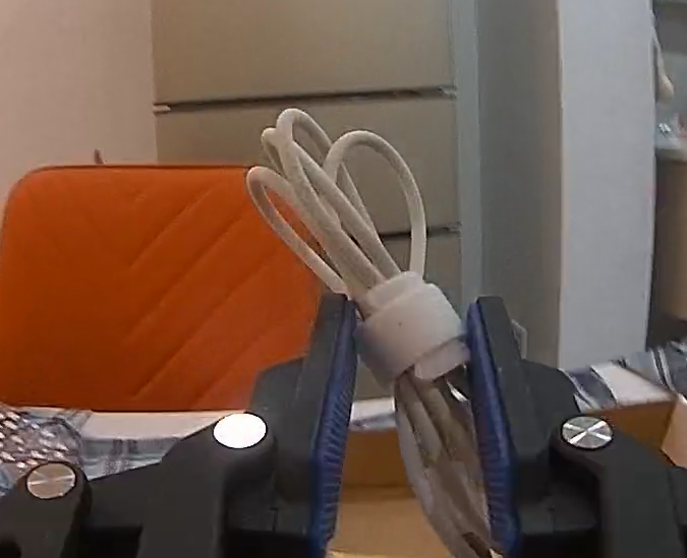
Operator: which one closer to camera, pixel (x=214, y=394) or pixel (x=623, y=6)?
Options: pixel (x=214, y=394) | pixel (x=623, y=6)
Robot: pixel (x=214, y=394)
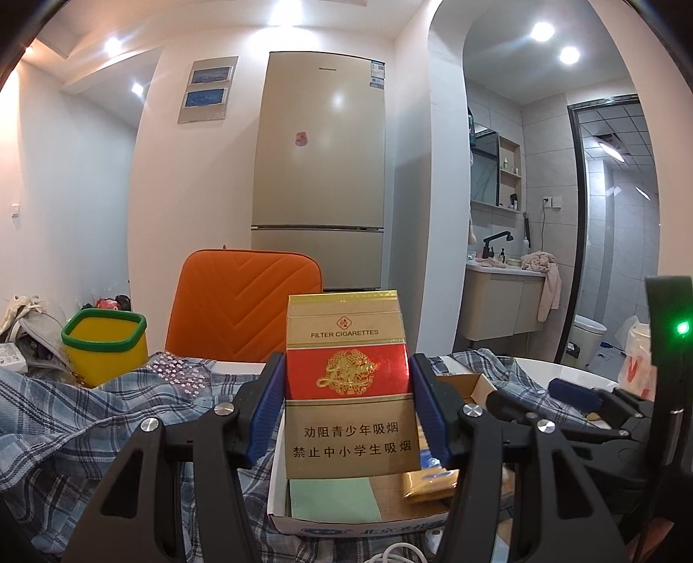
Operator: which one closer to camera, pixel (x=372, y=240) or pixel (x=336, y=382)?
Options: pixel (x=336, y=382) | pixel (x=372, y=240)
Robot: pixel (x=336, y=382)
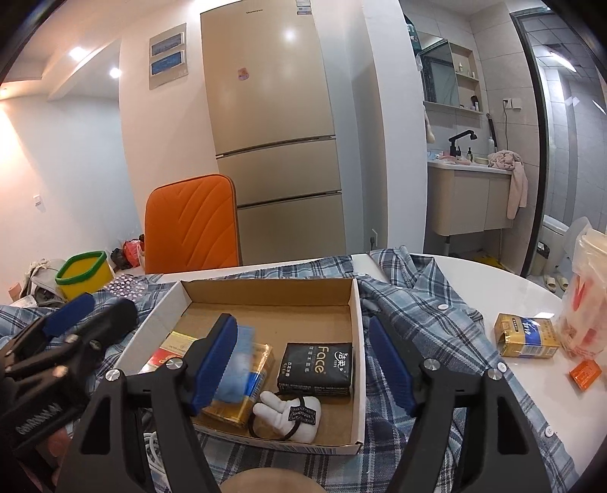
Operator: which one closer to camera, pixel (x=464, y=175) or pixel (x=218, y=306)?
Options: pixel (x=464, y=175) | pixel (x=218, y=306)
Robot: pixel (x=218, y=306)
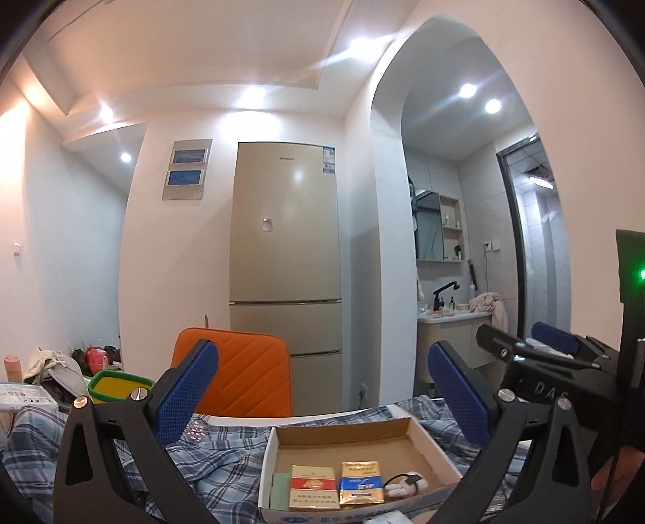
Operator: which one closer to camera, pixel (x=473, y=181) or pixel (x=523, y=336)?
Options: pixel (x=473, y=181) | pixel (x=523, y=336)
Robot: pixel (x=523, y=336)
